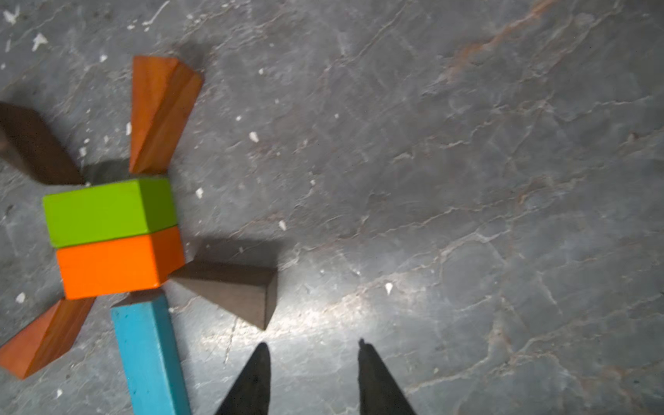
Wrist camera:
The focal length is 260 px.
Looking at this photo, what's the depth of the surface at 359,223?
Estimated at 168 millimeters.
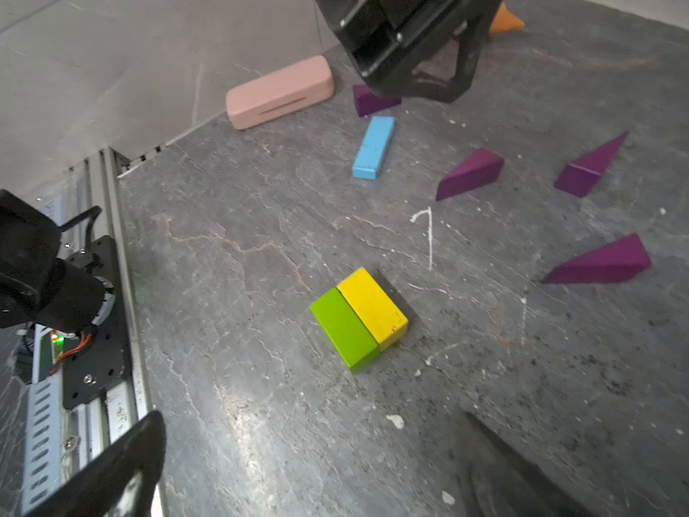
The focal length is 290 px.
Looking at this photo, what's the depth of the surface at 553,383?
Estimated at 229 millimeters.
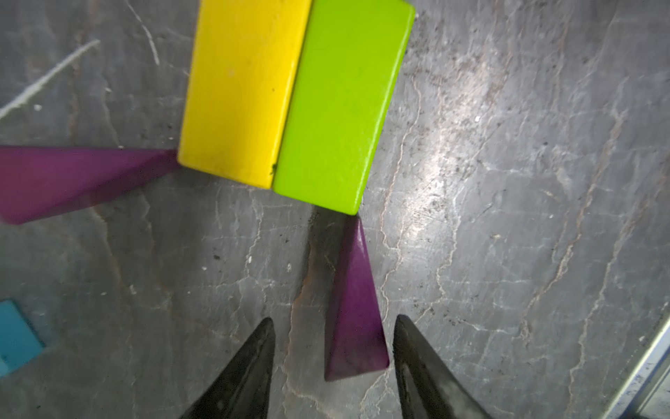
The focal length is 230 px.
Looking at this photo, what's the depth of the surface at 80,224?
Estimated at 105 millimeters.
